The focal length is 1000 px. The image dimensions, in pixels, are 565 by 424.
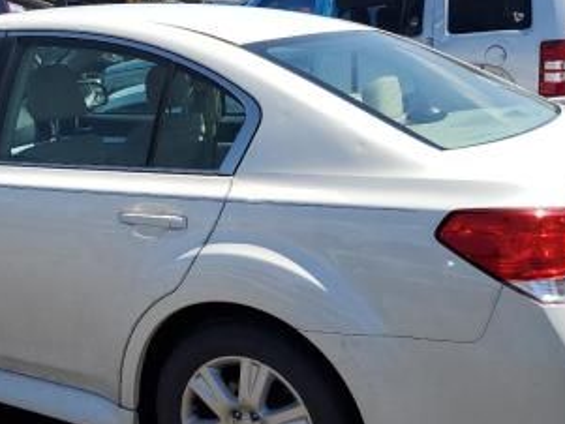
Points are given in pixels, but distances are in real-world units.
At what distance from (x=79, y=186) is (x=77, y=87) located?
468mm

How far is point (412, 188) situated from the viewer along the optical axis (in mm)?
2824

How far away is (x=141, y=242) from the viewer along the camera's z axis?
312cm

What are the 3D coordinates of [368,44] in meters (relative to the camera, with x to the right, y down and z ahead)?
(0.31, -0.62, 3.74)

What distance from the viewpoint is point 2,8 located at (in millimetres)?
9669

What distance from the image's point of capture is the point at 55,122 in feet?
11.6

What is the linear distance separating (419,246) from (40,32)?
1.70m

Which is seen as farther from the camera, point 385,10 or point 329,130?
point 385,10

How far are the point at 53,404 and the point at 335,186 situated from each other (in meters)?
1.30

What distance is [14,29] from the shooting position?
3.64 meters

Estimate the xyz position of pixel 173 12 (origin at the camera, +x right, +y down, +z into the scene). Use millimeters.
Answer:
(-402, -735, 3667)

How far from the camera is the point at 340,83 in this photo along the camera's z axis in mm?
3250

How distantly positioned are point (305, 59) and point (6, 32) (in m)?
1.16

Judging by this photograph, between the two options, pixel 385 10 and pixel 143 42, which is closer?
pixel 143 42

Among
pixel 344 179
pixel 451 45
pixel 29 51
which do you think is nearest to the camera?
pixel 344 179

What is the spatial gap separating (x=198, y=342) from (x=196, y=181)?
51cm

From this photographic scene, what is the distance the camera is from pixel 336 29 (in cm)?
377

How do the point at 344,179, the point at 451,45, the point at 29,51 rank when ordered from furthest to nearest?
the point at 451,45 > the point at 29,51 > the point at 344,179

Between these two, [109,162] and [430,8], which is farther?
[430,8]

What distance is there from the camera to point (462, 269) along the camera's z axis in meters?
2.70

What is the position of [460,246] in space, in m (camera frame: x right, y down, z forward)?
(0.47, 0.09, 2.71)

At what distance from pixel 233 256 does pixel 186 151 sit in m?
0.45

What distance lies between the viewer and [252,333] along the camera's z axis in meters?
2.98
